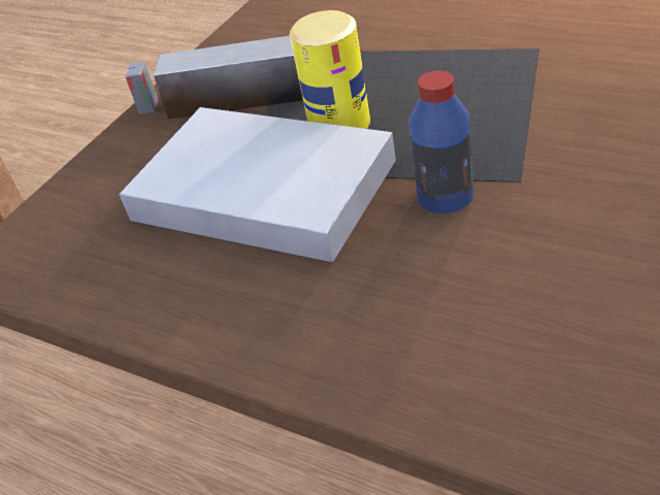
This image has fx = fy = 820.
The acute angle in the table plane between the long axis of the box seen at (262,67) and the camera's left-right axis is 0 deg.
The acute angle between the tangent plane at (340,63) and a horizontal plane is 90 deg.
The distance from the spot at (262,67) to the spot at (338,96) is 13.0 cm.
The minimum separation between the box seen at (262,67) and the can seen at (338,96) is 3.6 cm.
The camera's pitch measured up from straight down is 48 deg.
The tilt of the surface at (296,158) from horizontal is 0 deg.
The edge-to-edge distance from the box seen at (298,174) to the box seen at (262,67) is 4.1 cm.
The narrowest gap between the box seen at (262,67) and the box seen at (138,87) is 2.0 cm.
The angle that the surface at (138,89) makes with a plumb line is 0 deg.
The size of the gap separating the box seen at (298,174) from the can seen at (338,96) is 0.9 cm.
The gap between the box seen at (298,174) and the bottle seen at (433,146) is 4.0 cm.
